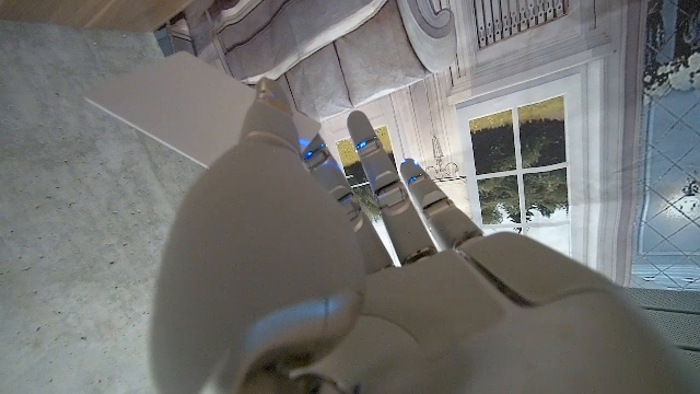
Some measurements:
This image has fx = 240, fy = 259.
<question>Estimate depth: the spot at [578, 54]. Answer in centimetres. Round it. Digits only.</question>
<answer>43</answer>
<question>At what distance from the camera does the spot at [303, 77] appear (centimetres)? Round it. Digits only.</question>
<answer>66</answer>
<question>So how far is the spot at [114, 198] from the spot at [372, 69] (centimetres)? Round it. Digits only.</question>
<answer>86</answer>
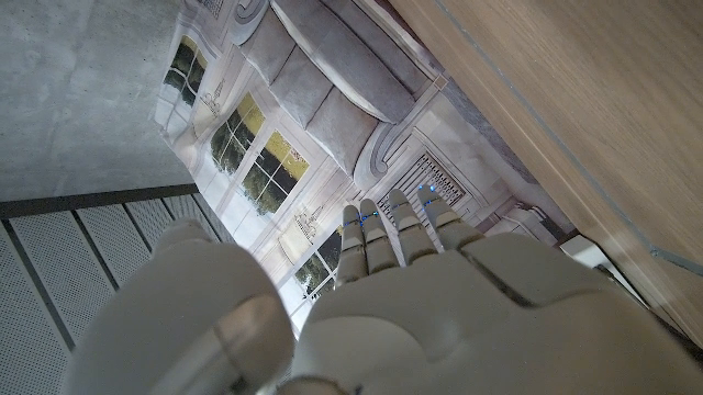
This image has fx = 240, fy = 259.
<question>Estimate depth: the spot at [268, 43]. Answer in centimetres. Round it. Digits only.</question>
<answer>78</answer>
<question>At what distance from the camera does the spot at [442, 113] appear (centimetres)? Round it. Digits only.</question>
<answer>60</answer>
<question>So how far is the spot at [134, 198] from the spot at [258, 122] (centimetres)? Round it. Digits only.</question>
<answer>125</answer>
